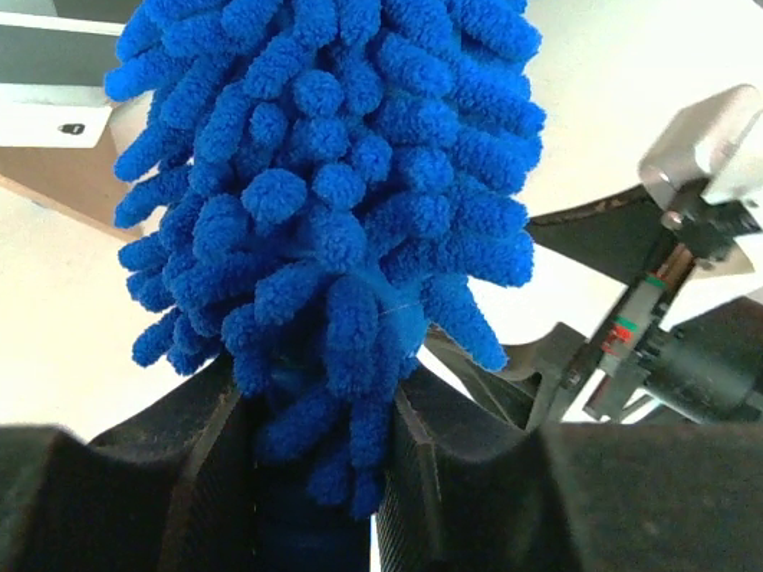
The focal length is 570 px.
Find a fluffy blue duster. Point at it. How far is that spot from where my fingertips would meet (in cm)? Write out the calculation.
Where the fingertips would meet: pixel (317, 330), depth ~ 14.9 cm
Fluffy blue duster: pixel (341, 140), depth ~ 10.0 cm
Ahead = object depth - fingertip depth = 10.0 - 14.9 = -4.9 cm
Right of the fingertips ~ 0.5 cm
Down from the fingertips ~ -3.9 cm
Distance = sqrt(ahead**2 + right**2 + down**2) = sqrt((-4.9)**2 + 0.5**2 + (-3.9)**2) = 6.3 cm
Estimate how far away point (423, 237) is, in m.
0.10
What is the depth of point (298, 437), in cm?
10.1
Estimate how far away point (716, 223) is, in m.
0.17
